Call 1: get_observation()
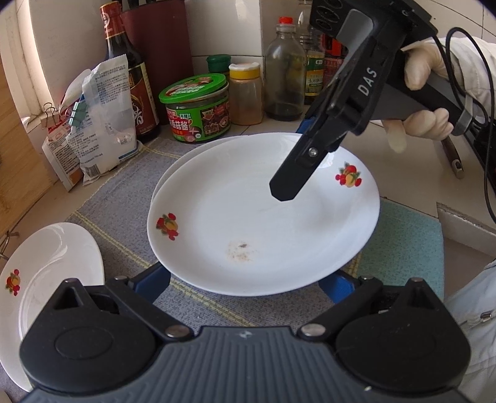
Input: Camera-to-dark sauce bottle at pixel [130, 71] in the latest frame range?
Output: 260 millimeters
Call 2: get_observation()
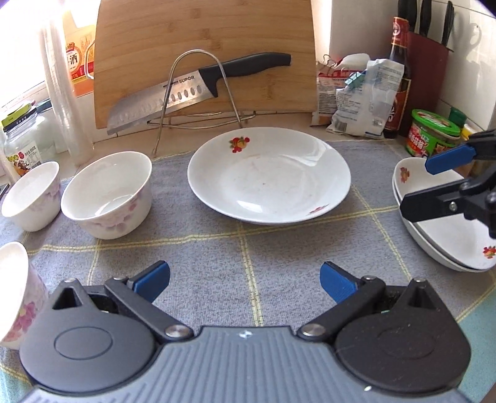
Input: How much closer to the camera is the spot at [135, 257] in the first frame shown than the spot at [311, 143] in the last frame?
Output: 96 millimeters
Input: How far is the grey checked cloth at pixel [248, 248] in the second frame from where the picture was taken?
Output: 212 millimeters
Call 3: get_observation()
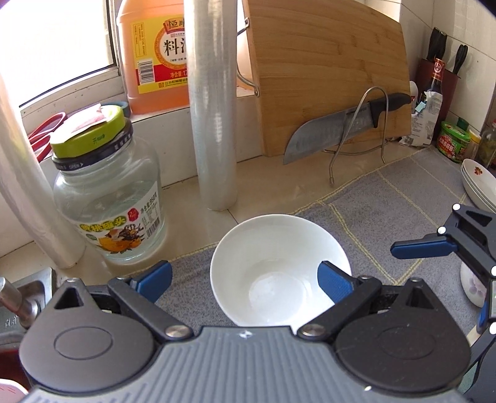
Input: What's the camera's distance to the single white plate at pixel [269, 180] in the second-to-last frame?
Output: 275 millimeters
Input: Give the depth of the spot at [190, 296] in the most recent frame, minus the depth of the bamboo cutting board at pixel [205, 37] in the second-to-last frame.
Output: -67 millimeters
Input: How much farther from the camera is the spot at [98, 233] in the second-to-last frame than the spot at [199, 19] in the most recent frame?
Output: 52 millimeters
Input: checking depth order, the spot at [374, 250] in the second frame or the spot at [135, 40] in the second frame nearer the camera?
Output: The spot at [374, 250] in the second frame
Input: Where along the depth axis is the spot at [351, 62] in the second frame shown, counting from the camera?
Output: 343 millimeters
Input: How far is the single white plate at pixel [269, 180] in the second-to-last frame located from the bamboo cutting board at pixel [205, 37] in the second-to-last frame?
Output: 233 millimeters
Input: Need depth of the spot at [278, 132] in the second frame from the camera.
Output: 315 millimeters
